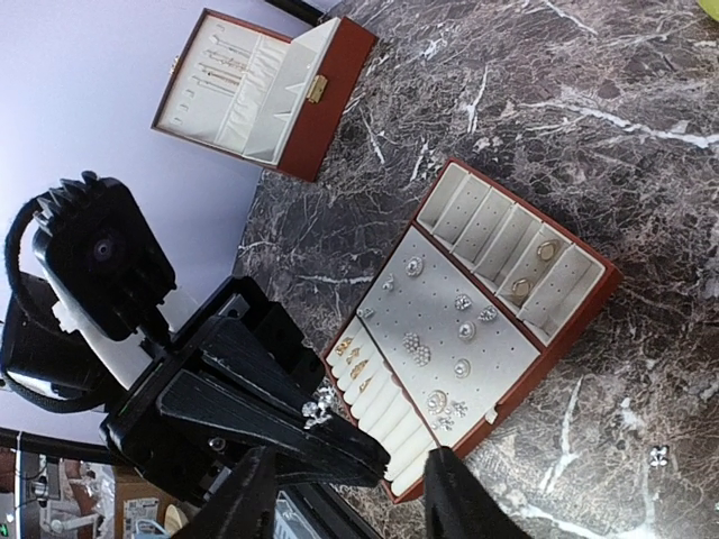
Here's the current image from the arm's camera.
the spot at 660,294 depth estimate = 16 centimetres.
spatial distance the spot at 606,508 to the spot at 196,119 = 70 centimetres.
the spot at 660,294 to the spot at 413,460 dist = 19 centimetres.
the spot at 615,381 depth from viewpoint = 17 centimetres.
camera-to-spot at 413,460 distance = 24 centimetres.
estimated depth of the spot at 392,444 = 26 centimetres.
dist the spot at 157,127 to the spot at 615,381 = 68 centimetres.
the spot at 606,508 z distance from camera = 15 centimetres.
